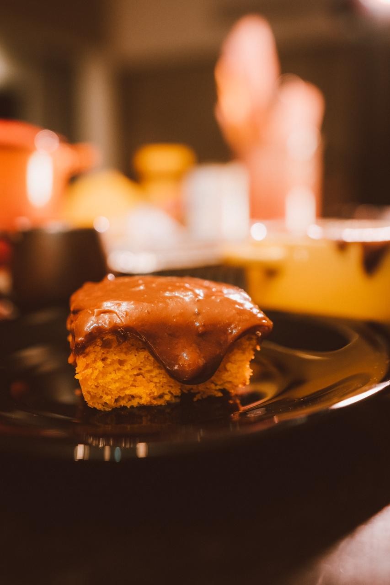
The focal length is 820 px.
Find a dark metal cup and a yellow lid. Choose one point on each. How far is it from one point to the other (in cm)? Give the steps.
Dark metal cup: pixel (54, 264), depth: about 49.5 cm
Yellow lid: pixel (163, 160), depth: about 90.2 cm
Difference in the image plane: about 13.9 cm
Depth difference = 90.2 - 49.5 = 40.7 cm
Distance = sqrt(difference in the image plane^2 + depth difference^2) = sqrt(13.9^2 + 40.7^2) = 43.0 cm
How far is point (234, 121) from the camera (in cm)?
70.5
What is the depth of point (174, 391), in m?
0.389
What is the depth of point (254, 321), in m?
0.391
